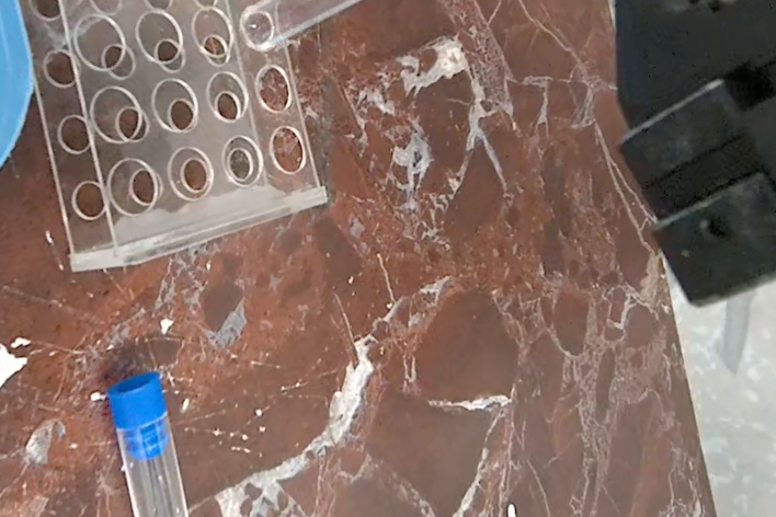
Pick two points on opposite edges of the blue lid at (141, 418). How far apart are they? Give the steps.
True size: about 2.5 cm
Endpoints: (131, 377), (151, 458)
Size in pixels = sqrt((151 - 131)^2 + (458 - 377)^2) = 83 px
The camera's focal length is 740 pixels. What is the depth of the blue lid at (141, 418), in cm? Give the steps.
Distance = focal length * true size / size in pixels = 740 * 2.5 / 83 = 22.3 cm
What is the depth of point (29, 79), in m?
0.203
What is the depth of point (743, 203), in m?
0.105
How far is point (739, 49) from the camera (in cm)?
12.1
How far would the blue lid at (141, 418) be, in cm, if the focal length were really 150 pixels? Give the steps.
Distance = focal length * true size / size in pixels = 150 * 2.5 / 83 = 4.5 cm
